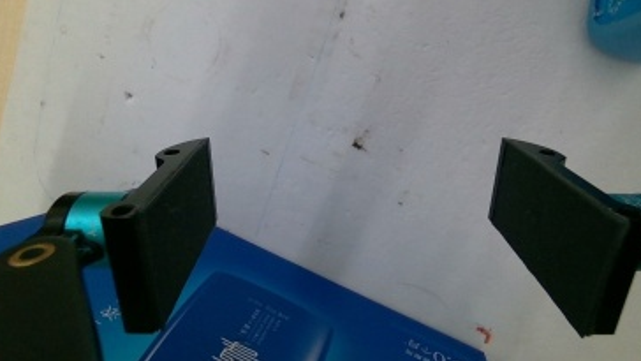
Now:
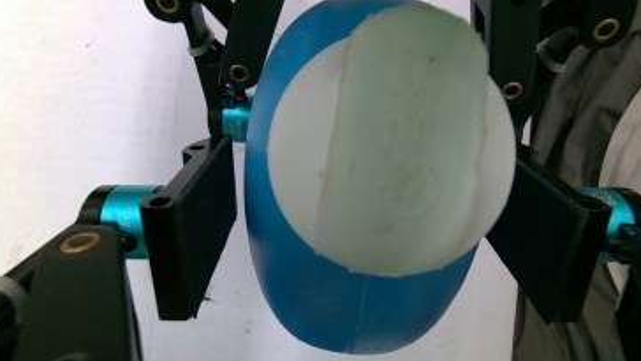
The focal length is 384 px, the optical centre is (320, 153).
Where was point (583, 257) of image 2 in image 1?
on the gripper
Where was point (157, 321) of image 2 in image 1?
[290, 156]
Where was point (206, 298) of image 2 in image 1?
[358, 145]
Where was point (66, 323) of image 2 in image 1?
on the gripper
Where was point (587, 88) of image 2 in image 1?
out of view
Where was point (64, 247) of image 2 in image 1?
on the gripper
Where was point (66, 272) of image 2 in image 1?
on the gripper
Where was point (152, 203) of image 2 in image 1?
on the gripper
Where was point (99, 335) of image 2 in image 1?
on the gripper
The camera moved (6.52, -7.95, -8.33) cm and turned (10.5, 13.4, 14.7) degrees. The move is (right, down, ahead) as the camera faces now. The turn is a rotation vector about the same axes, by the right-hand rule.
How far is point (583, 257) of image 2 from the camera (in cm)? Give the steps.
Match in image 1: it moves with the camera, so can't triangulate
Depth by eye ~ 7.2 cm
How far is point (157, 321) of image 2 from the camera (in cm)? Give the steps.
Match in image 1: (290, 156)
Lens distortion: small
Corrected for the turn = (290, 156) rotated by (-10.5, -13.4, -14.7) degrees = (207, 249)
Shift in y = 249 - 321 = -72 px
Pixels from centre = 249 - 153 = 96 px
Depth = (focal length * move down - pixels from centre * move ahead) / shift = (384 * (-7.95) - 96 * (-8.33)) / (-72) = (-3052.8 - (-799.68)) / (-72) = -2253.12 / (-72) = 31.3 cm
